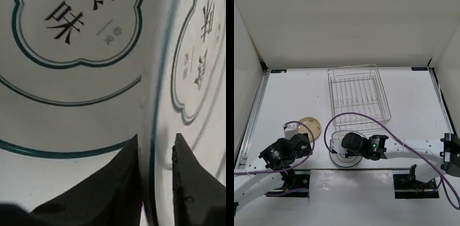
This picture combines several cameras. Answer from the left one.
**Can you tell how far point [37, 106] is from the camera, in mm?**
Roughly 218 mm

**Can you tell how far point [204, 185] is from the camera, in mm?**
Roughly 90 mm

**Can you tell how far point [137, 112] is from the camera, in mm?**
Roughly 245 mm

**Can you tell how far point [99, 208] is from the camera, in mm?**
Roughly 77 mm

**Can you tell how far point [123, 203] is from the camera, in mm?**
Roughly 91 mm

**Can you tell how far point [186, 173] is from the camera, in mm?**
Roughly 99 mm

